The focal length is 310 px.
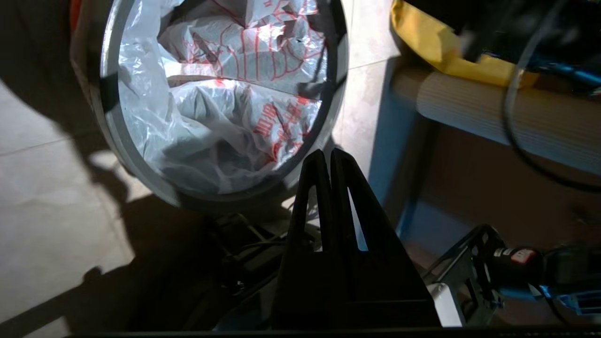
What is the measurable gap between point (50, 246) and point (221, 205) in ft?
1.27

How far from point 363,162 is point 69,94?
847 millimetres

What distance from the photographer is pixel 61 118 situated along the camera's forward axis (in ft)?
1.44

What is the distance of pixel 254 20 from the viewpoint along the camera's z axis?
0.32 m

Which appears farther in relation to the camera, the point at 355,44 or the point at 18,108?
the point at 355,44

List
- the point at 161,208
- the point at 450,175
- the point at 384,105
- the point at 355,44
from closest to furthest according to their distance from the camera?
the point at 161,208
the point at 355,44
the point at 384,105
the point at 450,175

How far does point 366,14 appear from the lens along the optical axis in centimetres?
76.4

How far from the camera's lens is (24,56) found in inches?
15.27

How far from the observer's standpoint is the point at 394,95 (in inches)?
38.12

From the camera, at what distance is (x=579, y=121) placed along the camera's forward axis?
645mm

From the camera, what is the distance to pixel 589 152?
2.091ft

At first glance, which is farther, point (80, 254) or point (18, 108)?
point (80, 254)

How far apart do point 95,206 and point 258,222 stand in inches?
13.31

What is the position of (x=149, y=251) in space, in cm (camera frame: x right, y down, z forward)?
(-31.2, 16.6, 62.4)

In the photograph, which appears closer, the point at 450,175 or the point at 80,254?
the point at 80,254

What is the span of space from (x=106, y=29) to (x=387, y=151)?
106.4cm

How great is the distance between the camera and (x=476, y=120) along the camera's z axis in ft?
2.60

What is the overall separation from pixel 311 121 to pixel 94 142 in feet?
1.16

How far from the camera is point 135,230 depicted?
0.59 metres

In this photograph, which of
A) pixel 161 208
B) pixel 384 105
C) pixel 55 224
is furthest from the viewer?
pixel 384 105

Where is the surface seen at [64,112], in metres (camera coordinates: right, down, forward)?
(-0.343, -0.085, 0.439)

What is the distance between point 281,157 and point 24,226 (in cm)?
42.4

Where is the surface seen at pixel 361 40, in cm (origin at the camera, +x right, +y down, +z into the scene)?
(15.9, -34.3, 79.0)
